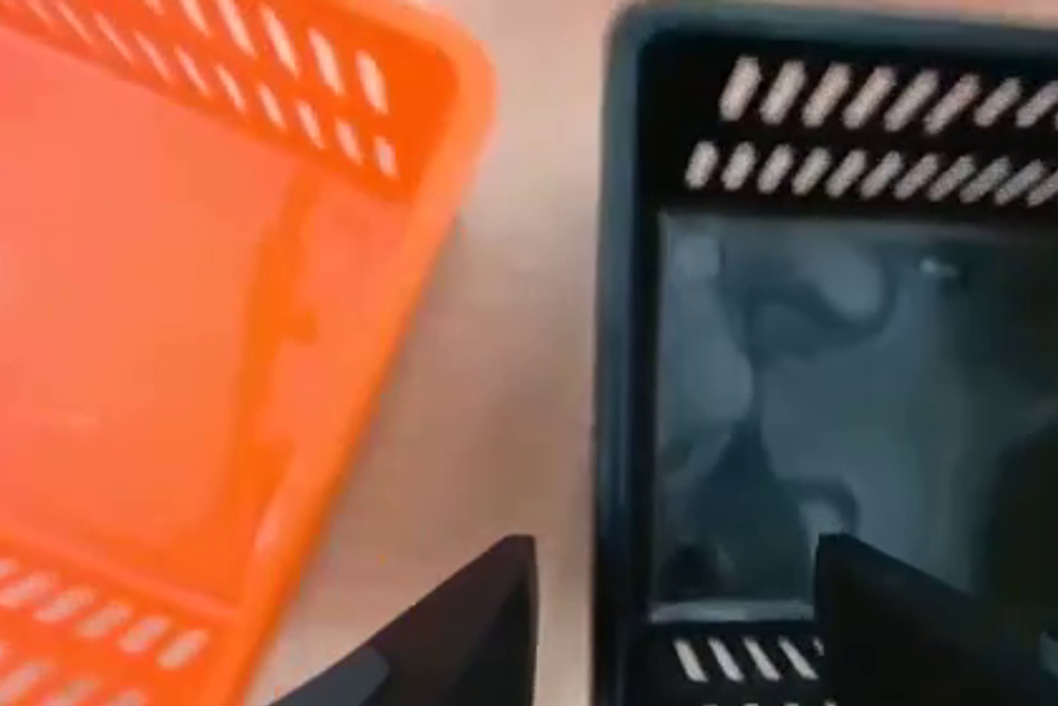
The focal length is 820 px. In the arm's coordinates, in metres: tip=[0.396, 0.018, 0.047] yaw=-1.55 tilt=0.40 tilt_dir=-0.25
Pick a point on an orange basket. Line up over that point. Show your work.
Orange basket: pixel (71, 379)
Where the gripper would land: (622, 557)
Offset right in the image ≈ -0.104 m
Offset up in the image ≈ 0.034 m
Image right, in the arm's axes = (cos(yaw), sin(yaw)) = (cos(-1.55), sin(-1.55)) = (0.021, -1.000)
Image up, in the arm's axes = (-sin(yaw), cos(yaw)) = (1.000, 0.021)
Move = offset right × image right + offset up × image up = -0.104 × (0.021, -1.000) + 0.034 × (1.000, 0.021) = (0.032, 0.105) m
New position = tip + move = (0.396, 0.018) + (0.032, 0.105) = (0.428, 0.123) m
Distance to move = √(0.032² + 0.105²) = 0.110 m
Already lined up (within 0.02 m)? 0.110 ≥ 0.02, so no
